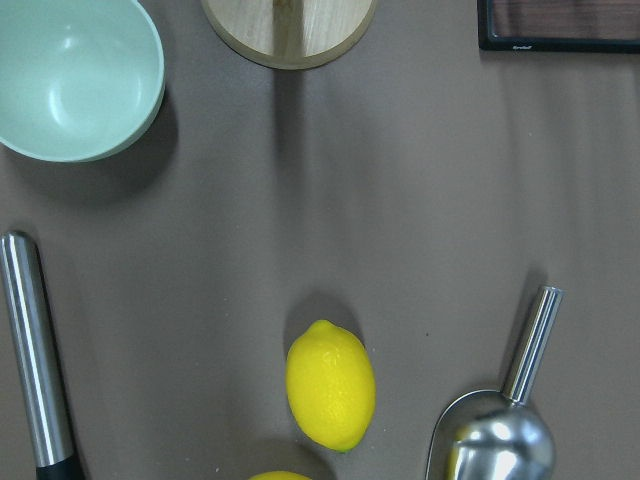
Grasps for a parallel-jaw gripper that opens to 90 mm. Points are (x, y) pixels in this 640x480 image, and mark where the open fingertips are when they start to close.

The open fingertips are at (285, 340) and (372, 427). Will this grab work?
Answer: Yes

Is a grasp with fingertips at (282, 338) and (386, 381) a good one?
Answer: Yes

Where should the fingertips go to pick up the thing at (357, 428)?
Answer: [[273, 401], [383, 360]]

